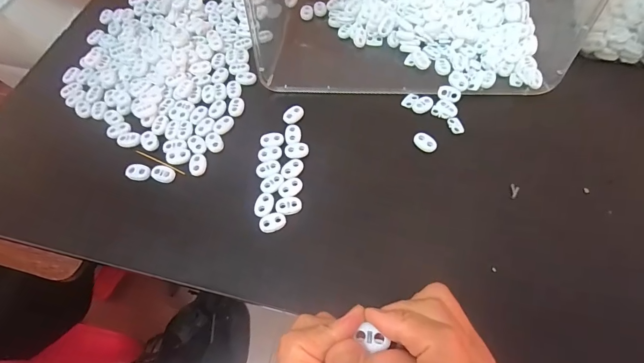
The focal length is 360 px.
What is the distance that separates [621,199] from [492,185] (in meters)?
0.108

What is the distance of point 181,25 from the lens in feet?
1.364

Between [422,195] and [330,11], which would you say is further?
[330,11]

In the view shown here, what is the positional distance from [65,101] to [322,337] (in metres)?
0.362

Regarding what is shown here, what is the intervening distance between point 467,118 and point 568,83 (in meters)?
0.125

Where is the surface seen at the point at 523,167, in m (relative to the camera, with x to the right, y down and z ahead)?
(0.183, -0.013, 0.323)

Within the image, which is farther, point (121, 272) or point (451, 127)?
point (121, 272)

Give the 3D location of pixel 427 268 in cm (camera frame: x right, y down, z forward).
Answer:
(9.5, 7.8, 32.0)

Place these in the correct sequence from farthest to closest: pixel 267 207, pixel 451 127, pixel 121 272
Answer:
pixel 121 272, pixel 451 127, pixel 267 207

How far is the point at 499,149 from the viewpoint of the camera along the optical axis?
1.089 feet

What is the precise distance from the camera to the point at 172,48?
0.390 m

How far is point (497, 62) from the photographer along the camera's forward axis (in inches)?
14.62

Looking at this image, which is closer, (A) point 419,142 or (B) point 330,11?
(A) point 419,142

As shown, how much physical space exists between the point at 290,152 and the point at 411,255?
14.7 cm

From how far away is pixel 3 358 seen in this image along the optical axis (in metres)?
0.614

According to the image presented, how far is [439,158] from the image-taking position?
335 mm

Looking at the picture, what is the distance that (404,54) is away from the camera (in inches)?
15.42

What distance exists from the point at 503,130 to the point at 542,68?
0.084 meters

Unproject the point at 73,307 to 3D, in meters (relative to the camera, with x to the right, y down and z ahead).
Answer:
(-0.495, 0.250, 0.708)

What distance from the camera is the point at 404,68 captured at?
38.3cm

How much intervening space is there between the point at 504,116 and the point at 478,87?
0.039 meters

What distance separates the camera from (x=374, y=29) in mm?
398

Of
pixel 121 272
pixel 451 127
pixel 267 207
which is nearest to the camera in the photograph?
pixel 267 207
